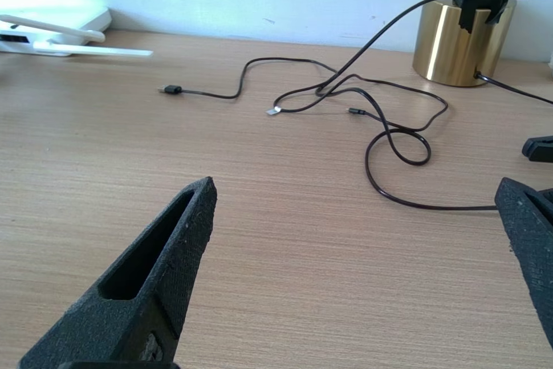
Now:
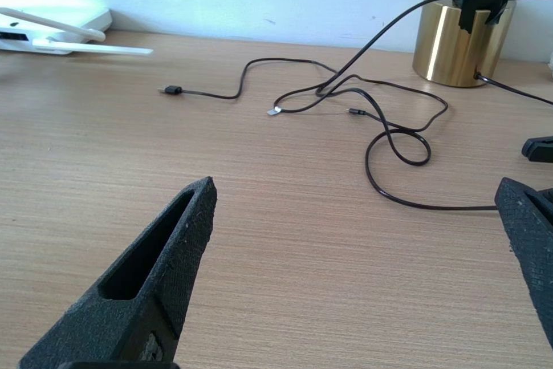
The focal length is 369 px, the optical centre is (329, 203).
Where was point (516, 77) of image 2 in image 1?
[516, 77]
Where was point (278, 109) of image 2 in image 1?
[278, 108]
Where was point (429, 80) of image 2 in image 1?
[428, 80]
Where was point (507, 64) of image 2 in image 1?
[507, 63]
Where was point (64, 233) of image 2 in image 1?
[63, 233]
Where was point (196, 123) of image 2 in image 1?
[195, 123]
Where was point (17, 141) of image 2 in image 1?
[17, 141]
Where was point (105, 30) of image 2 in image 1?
[104, 30]
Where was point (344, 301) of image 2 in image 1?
[343, 301]
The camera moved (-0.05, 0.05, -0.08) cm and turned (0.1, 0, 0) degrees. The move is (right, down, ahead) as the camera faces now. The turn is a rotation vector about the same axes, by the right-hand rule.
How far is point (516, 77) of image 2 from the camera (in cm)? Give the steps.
Same point in image 1: (516, 77)
Lens distortion: small
Corrected for the turn = (516, 77) rotated by (-0.1, 0, 0) degrees = (516, 78)
Parallax in y = 78 - 77 = 1 px, too small to triangulate
Depth by eye ≈ 55.6 cm
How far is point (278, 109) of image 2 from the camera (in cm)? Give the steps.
Same point in image 1: (278, 108)
Lens distortion: small
Corrected for the turn = (278, 108) rotated by (-0.1, 0, 0) degrees = (278, 109)
Parallax in x = 278 - 278 = 0 px, too small to triangulate
Depth by eye ≈ 45.9 cm
